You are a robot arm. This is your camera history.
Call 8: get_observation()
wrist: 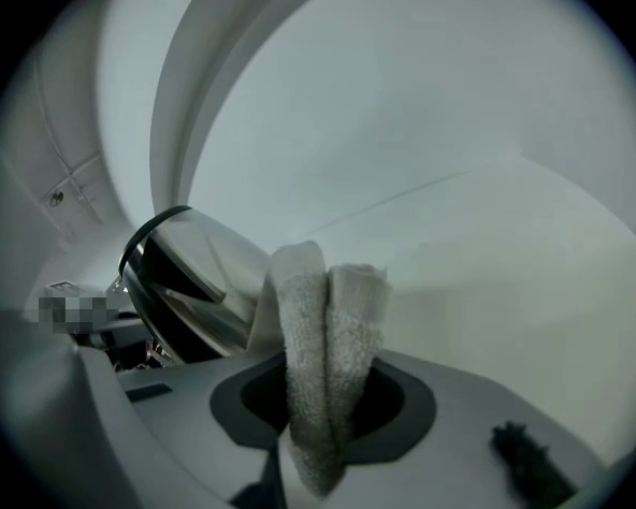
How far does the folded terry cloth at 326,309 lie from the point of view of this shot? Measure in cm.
7.7 cm.

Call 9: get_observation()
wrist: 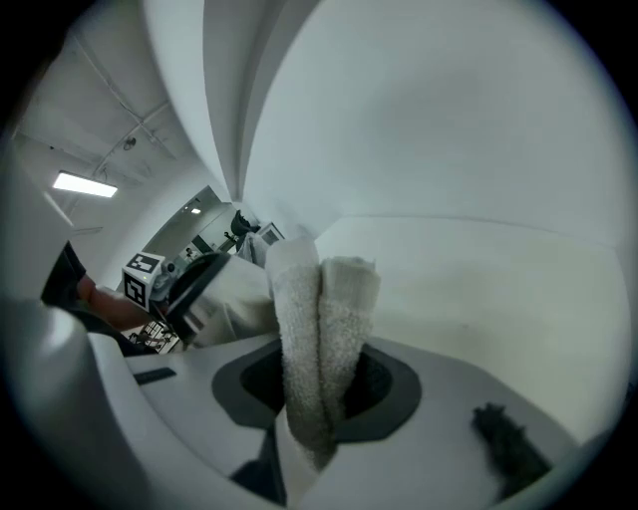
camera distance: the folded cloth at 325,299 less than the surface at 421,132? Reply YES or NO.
YES.

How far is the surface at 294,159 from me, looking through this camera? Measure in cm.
55.7 cm.

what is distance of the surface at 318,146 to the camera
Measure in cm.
41.1 cm.

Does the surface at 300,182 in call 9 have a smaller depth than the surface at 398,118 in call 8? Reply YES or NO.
NO.

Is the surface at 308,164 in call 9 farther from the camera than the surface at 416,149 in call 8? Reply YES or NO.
YES.

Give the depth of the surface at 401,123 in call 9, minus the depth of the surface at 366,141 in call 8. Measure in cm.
-11.1 cm.

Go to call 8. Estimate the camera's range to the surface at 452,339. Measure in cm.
10.3 cm.

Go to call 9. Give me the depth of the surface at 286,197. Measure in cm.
93.7 cm.

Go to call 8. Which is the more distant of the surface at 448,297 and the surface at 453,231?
The surface at 453,231.

